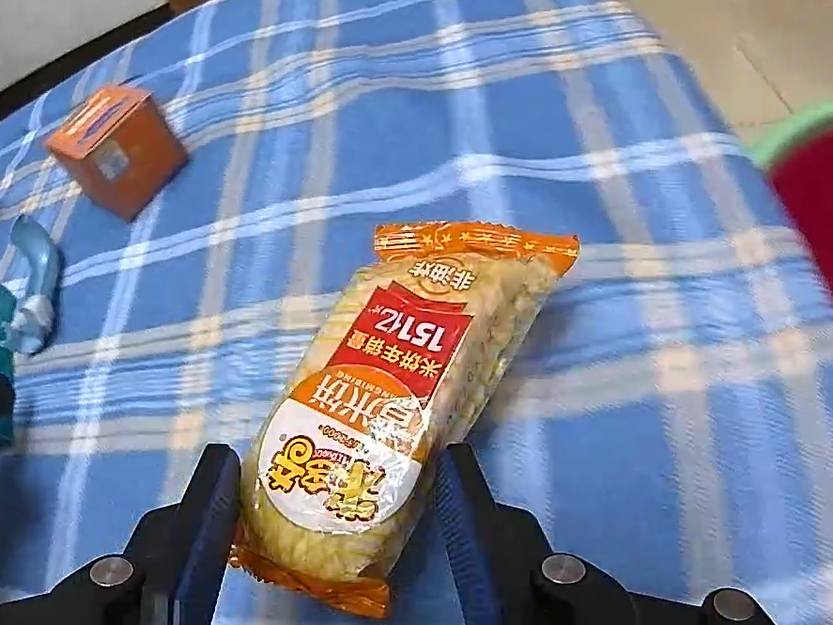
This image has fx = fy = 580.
Operator: How wide is the orange snack packet at (404, 401), so I know how far to open the claw?
A: 25 millimetres
B: 39 millimetres
Robot: B
Operator: What is the distance between the camera and the orange snack packet at (404, 401)?
A: 171 millimetres
B: 116 millimetres
Robot: B
